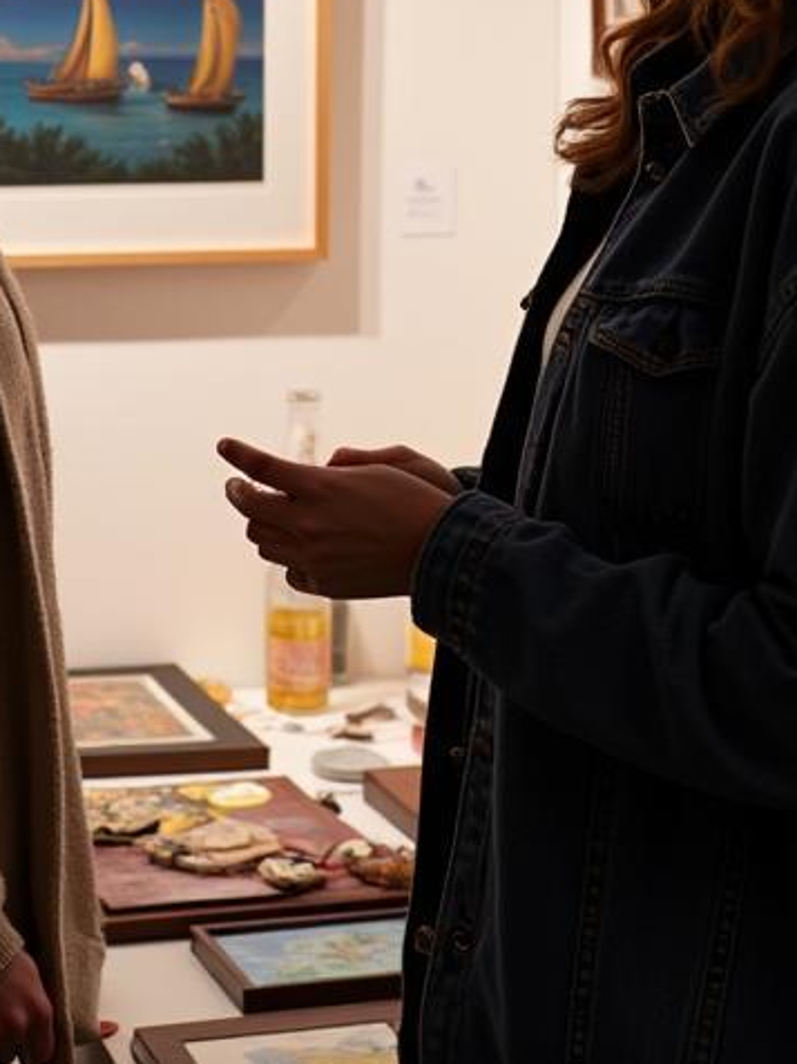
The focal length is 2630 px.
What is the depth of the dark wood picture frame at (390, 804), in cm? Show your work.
Edges: (408, 763), (408, 839)
Physical size ≈ 8.1 cm
Apparent size = 839 - 763 = 76 px
Distance = focal length × physical size / apparent size = 2630 × 8.1 / 76 = 280.3 cm
